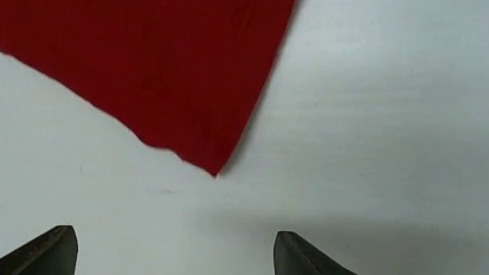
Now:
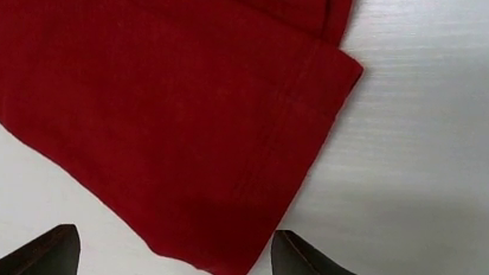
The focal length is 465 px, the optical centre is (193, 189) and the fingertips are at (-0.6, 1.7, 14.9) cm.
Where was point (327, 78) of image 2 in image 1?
out of view
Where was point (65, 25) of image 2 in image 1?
out of view
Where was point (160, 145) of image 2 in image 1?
[146, 43]
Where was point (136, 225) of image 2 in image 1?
[126, 119]
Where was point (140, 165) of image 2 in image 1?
[129, 64]
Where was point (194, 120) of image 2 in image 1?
[177, 14]
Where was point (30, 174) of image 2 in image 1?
[26, 101]
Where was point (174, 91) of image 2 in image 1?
out of view
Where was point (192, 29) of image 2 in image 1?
out of view
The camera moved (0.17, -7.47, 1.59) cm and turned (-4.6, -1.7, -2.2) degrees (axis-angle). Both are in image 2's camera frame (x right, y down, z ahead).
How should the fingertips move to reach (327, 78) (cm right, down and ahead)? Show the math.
Same point in image 1: out of view, so can't triangulate
Depth ≈ 17.4 cm
Right of the camera = (x - centre x) × depth / focal length = (327 - 193) × 17.4 / 465 = 5.0 cm
Down from the camera = (y - centre y) × depth / focal length = (78 - 189) × 17.4 / 465 = -4.2 cm
From the fingertips = (right, down, depth) - fingertips = (5.0, -4.2, 17.4) - (-0.6, 1.7, 14.9) = (5.6, -5.9, 2.5) cm
Between the fingers? no
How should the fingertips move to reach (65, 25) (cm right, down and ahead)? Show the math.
Same point in image 1: out of view, so can't triangulate
Depth ≈ 21.5 cm
Right of the camera = (x - centre x) × depth / focal length = (65 - 193) × 21.5 / 465 = -5.9 cm
Down from the camera = (y - centre y) × depth / focal length = (25 - 189) × 21.5 / 465 = -7.6 cm
From the fingertips = (right, down, depth) - fingertips = (-5.9, -7.6, 21.5) - (-0.6, 1.7, 14.9) = (-5.3, -9.3, 6.6) cm
Between the fingers? no
